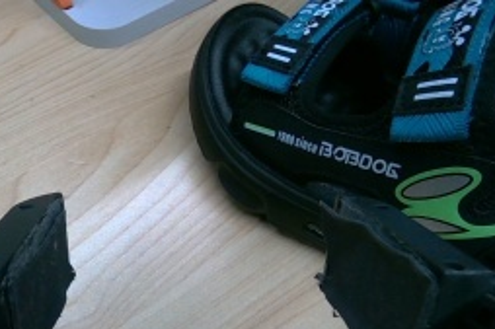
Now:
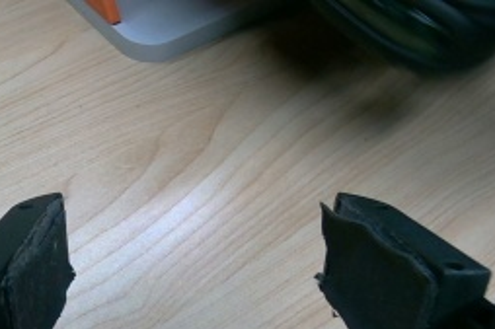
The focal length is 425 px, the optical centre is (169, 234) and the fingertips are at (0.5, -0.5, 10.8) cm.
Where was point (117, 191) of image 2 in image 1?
[70, 189]
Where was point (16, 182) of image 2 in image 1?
out of view
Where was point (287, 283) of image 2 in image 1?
[249, 280]
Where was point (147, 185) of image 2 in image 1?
[100, 181]
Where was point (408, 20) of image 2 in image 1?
out of view
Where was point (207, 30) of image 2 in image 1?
[166, 10]
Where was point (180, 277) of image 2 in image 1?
[133, 280]
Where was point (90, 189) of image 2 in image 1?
[41, 188]
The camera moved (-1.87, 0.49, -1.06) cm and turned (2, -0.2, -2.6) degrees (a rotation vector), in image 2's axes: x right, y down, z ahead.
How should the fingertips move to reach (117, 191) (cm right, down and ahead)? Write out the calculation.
Same point in image 1: (70, 189)
Lens distortion: small
Corrected for the turn = (70, 189) rotated by (-2, 0.2, 2.6) degrees = (74, 200)
Parallax in x = 74 - 117 = -43 px
Pixels from centre = 74 - 169 = -95 px
Depth = (focal length * move right - pixels from centre * move ahead) / parallax = (425 * (-1.87) - (-95) * (-1.06)) / (-43) = (-794.75 - 100.7) / (-43) = -895.45 / (-43) = 20.8 cm
Right of the camera = (x - centre x) * depth / focal length = (117 - 169) * 20.8 / 425 = -2.5 cm
Down from the camera = (y - centre y) * depth / focal length = (191 - 234) * 20.8 / 425 = -2.1 cm
Offset = (right, down, depth) - fingertips = (-2.5, -2.1, 20.8) - (0.5, -0.5, 10.8) = (-3.0, -1.6, 10.0) cm
Between the fingers? no
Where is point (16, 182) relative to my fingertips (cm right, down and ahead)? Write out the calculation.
Same point in image 1: out of view, so can't triangulate
Depth by eye ~ 20.2 cm
Right of the camera = (x - centre x) * depth / focal length = (16 - 169) * 20.2 / 425 = -7.3 cm
Down from the camera = (y - centre y) * depth / focal length = (182 - 234) * 20.2 / 425 = -2.5 cm
Offset = (right, down, depth) - fingertips = (-7.3, -2.5, 20.2) - (0.5, -0.5, 10.8) = (-7.8, -2.0, 9.4) cm
Between the fingers? no
